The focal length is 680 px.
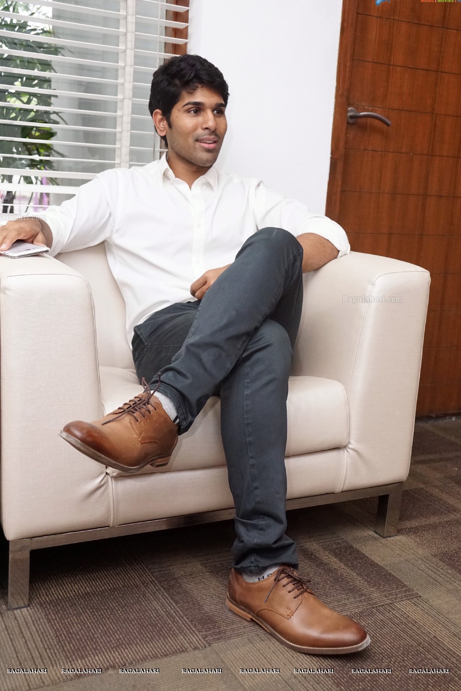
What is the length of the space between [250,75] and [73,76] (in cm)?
59

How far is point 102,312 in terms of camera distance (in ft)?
6.21

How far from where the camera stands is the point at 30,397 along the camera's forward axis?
134cm

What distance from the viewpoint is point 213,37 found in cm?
220

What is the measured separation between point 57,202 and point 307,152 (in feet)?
2.94

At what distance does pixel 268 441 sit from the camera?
1.39 m

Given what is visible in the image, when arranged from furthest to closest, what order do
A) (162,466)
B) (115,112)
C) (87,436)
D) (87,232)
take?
(115,112) → (87,232) → (162,466) → (87,436)

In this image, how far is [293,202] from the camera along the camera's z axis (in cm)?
201

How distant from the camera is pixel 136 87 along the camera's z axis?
2213 millimetres

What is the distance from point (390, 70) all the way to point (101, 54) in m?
1.07

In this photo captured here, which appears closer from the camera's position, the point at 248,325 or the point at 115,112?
the point at 248,325

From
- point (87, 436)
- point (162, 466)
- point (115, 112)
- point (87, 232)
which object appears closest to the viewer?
point (87, 436)

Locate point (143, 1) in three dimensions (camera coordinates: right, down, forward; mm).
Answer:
(-272, -1081, 2147)

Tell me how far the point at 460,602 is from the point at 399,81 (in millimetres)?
1886

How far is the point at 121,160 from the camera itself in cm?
219

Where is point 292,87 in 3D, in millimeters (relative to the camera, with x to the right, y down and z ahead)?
(212, -889, 2358)

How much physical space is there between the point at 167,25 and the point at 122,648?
5.92 feet

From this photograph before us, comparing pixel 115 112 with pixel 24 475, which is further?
pixel 115 112

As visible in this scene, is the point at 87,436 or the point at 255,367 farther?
the point at 255,367

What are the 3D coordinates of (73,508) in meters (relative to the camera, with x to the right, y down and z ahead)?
(-0.32, 0.34, 1.40)

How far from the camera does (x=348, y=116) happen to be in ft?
8.19

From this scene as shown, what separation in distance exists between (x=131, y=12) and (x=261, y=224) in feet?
2.51

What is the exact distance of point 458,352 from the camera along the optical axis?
298cm
